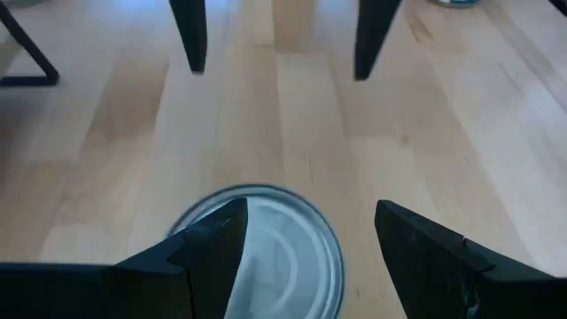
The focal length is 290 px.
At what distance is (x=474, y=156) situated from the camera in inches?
7.74

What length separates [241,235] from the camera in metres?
0.09

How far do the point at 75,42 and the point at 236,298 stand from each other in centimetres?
25.5

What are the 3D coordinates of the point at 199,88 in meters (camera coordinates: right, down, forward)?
(-0.067, -0.058, 0.222)

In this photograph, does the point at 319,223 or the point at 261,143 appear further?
the point at 261,143

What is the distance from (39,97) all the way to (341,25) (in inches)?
10.17

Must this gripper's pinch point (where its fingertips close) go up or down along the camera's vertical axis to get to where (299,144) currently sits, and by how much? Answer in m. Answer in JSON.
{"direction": "up", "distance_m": 0.032}

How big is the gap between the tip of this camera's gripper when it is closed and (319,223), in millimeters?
60

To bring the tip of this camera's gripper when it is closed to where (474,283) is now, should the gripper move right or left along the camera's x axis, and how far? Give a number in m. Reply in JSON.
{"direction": "right", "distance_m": 0.029}

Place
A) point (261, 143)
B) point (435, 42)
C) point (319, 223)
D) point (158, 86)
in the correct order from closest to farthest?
point (319, 223)
point (261, 143)
point (158, 86)
point (435, 42)

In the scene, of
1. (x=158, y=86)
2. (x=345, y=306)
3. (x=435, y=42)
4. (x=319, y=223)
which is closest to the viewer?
(x=345, y=306)

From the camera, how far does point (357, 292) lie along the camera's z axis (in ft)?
0.49

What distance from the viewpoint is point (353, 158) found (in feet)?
0.63

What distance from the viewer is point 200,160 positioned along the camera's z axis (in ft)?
0.61

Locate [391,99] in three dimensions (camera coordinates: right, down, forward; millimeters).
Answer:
(82, -50, 223)

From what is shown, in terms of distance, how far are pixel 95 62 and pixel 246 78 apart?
4.97 inches

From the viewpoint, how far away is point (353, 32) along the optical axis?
267mm

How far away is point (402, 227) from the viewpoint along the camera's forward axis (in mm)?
86

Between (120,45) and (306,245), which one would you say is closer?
(306,245)

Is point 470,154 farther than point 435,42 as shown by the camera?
No

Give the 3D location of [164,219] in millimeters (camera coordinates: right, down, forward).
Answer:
(-70, 32, 165)

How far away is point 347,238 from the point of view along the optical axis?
163mm

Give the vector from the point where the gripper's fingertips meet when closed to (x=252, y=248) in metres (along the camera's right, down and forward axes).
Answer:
(-0.029, 0.028, 0.049)

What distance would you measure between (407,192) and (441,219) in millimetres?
24

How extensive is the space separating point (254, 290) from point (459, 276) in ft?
0.35

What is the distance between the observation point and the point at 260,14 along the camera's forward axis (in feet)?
0.91

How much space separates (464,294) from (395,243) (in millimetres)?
29
